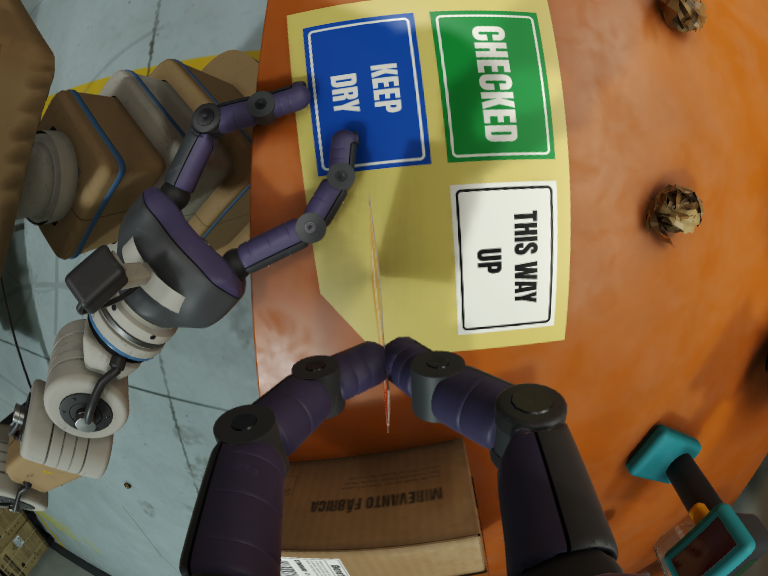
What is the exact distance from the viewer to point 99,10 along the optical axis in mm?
843

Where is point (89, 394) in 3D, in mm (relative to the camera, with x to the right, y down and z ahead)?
(-186, 67, 171)

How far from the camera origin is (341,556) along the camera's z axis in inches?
7.57

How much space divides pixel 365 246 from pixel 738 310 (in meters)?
0.347

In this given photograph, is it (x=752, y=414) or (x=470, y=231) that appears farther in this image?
(x=752, y=414)

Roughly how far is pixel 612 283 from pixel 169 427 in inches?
70.18

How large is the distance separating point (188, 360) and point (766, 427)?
1.642 m

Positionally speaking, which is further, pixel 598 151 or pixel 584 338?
pixel 584 338

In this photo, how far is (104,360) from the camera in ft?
0.569

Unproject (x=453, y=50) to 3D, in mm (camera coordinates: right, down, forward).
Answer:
(42, -144, 187)

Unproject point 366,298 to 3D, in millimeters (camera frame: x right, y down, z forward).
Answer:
(-12, 7, 241)

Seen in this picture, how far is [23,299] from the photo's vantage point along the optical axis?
127.3 cm

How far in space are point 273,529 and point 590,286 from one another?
9.62 inches

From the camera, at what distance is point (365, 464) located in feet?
0.887

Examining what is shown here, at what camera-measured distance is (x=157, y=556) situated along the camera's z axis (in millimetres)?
1933

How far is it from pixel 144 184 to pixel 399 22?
0.435 metres

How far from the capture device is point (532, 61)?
0.184 m

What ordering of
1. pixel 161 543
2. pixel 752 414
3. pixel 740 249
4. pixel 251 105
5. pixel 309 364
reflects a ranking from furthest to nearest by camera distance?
pixel 161 543 → pixel 752 414 → pixel 740 249 → pixel 251 105 → pixel 309 364

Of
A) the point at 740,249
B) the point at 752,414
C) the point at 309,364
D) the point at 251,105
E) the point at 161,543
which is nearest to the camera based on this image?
the point at 309,364

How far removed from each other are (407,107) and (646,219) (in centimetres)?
18.4

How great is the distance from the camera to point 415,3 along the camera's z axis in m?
0.178

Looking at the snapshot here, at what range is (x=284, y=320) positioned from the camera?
25.0cm

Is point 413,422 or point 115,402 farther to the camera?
point 413,422
